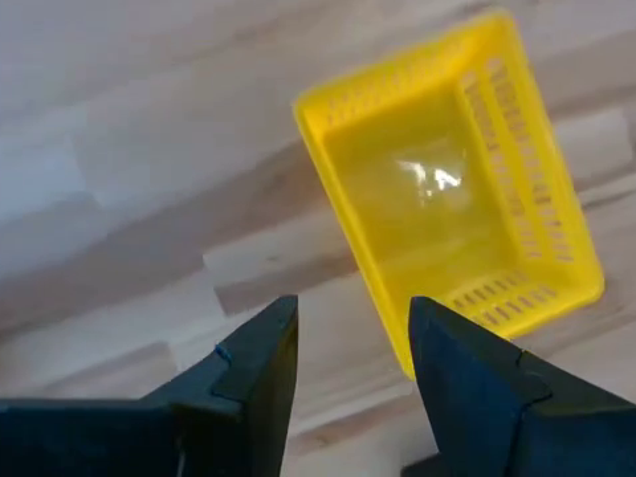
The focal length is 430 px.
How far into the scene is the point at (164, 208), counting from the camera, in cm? 25.8 centimetres
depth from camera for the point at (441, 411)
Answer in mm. 85 millimetres
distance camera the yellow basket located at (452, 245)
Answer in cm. 27.2 centimetres
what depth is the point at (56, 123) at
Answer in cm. 24.9 centimetres
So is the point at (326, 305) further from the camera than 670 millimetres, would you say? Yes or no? No
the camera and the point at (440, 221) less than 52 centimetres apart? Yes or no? Yes
